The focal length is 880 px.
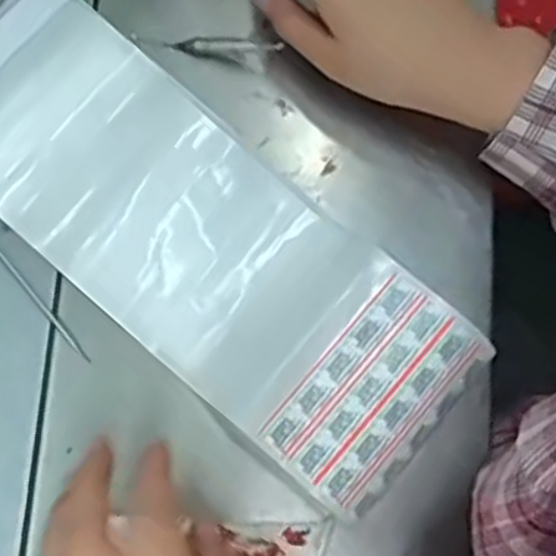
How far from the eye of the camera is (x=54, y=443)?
0.429 meters

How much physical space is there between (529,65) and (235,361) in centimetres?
20.1

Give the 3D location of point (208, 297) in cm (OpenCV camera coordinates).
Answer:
(-3.6, 1.0, 45.1)

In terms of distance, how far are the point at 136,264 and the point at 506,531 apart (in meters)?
0.219

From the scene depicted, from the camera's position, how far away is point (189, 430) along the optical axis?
16.71 inches

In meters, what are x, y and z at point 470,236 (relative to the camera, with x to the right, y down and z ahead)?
(0.099, -0.021, 0.457)

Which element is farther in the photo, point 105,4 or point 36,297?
point 105,4

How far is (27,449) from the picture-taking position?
0.429 meters

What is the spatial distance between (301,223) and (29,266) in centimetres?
14.0

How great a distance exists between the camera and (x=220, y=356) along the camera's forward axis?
0.445 meters

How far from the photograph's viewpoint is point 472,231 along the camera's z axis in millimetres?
458

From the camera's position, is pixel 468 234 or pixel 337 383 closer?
pixel 337 383

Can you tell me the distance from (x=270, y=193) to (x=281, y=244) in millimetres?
27

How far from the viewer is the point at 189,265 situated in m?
0.451

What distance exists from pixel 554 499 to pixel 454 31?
0.743 feet

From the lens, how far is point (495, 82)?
420 mm

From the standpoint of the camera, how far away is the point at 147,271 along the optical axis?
444mm

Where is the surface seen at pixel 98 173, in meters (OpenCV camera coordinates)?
(-0.090, -0.052, 0.438)

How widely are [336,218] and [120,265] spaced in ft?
0.372

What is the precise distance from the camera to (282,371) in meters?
0.447

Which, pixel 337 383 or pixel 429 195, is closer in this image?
pixel 337 383
